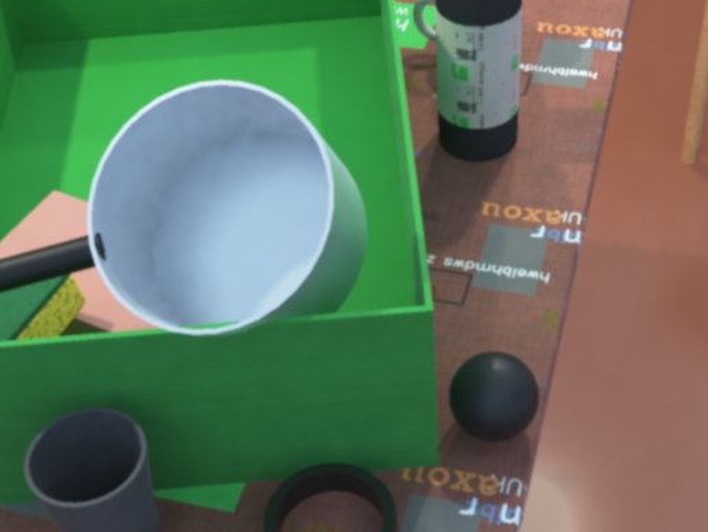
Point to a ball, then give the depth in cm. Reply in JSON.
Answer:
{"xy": [494, 397], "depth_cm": 83.9}

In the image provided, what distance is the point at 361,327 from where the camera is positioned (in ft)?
2.50

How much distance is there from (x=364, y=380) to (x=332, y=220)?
0.12 m

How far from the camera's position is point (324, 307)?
0.80 m

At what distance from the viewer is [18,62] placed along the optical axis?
1277 mm

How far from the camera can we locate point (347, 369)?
2.594 ft

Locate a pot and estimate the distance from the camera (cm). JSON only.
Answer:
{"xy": [192, 222], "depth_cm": 87.1}

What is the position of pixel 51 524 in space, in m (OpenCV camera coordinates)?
(-0.219, 0.187, 0.863)

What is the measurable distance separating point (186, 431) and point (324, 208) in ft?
0.60

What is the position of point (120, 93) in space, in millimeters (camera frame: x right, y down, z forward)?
(-239, -177, 1224)

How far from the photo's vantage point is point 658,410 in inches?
71.37

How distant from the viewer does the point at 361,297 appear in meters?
1.00

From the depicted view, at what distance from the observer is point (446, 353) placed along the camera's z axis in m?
0.95

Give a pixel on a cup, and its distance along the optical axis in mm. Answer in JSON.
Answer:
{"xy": [90, 471], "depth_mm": 819}

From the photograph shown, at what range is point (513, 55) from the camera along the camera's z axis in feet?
3.42
